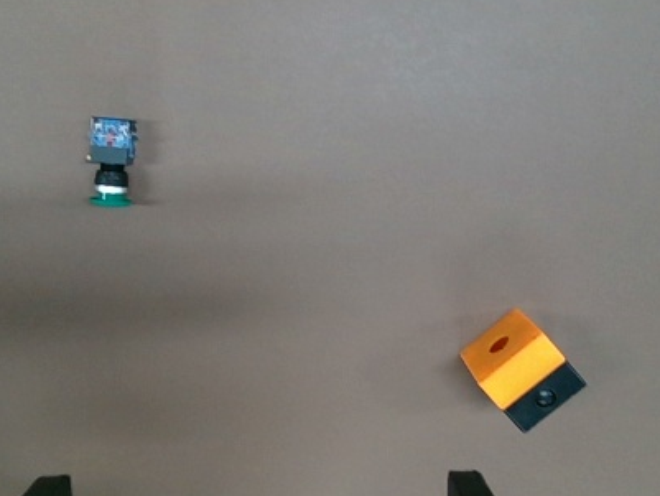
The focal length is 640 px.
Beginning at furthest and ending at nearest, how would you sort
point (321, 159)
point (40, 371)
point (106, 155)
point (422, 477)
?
point (422, 477)
point (40, 371)
point (321, 159)
point (106, 155)

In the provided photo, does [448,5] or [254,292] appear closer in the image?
[448,5]

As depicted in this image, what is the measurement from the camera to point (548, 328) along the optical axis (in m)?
0.637

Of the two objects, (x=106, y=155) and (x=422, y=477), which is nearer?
(x=106, y=155)

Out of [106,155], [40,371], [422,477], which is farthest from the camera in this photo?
[422,477]

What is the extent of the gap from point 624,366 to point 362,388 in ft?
0.866

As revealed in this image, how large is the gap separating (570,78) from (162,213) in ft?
1.295

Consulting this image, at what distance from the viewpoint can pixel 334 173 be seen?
594 mm

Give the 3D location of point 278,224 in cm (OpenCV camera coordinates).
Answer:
(-4.9, -2.2, 60.4)

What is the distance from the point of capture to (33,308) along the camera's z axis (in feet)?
2.014

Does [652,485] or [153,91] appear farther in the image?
[652,485]

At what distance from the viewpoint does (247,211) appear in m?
0.600

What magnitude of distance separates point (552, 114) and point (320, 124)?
212 mm

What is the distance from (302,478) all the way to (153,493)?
0.158 metres

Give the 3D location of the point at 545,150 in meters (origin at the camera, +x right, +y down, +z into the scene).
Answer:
(0.199, -0.090, 0.597)

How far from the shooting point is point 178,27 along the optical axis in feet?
1.837

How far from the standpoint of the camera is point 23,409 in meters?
0.637

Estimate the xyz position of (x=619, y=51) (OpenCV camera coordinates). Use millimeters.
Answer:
(259, -176, 579)

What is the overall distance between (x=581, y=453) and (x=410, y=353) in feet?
0.706

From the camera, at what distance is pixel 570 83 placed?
58.4 cm

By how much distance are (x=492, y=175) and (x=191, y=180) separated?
0.281 metres

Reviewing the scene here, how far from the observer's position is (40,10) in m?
0.552

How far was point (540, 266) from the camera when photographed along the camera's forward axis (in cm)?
62.2
